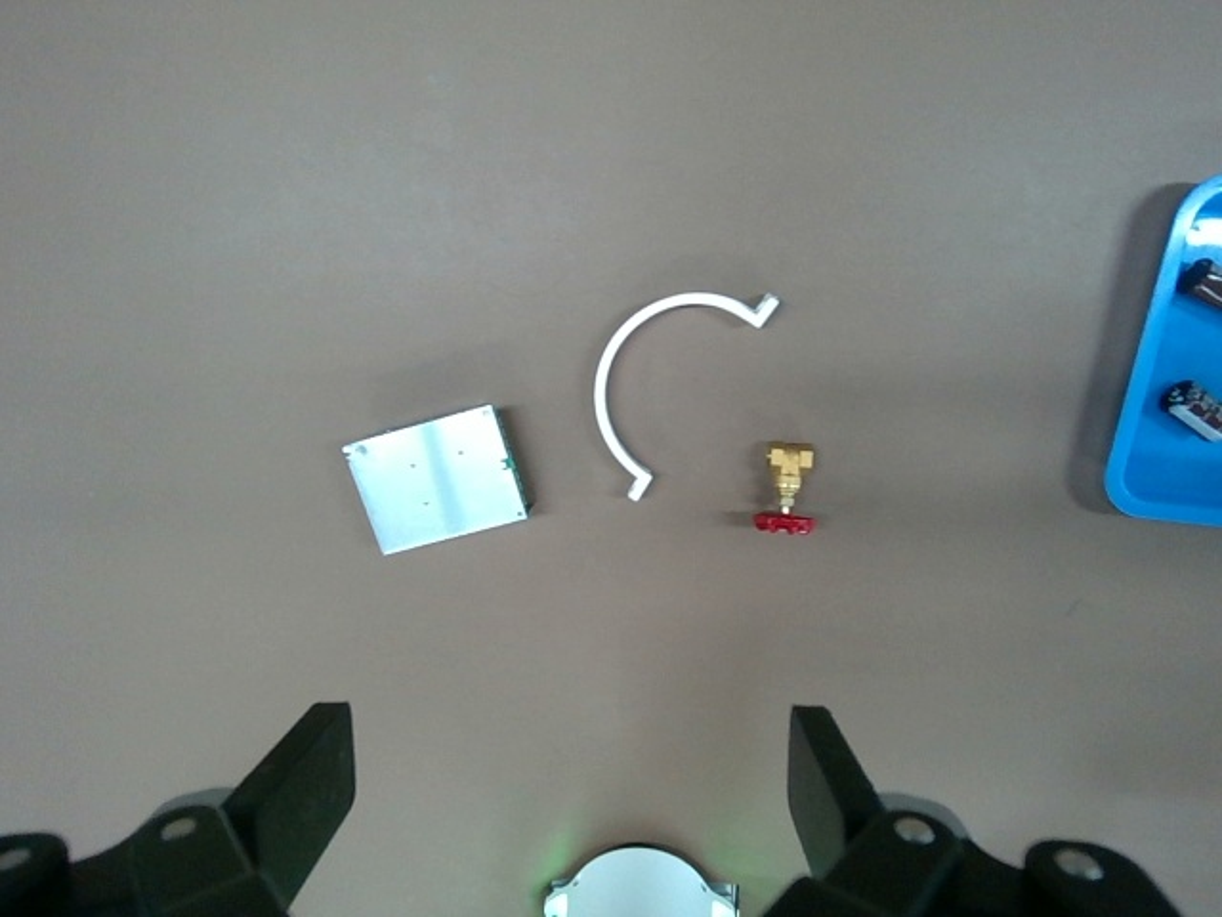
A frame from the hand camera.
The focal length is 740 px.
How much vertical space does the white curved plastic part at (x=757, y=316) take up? roughly 2.4 cm
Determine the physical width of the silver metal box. roughly 13.1 cm
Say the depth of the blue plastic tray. roughly 61.3 cm
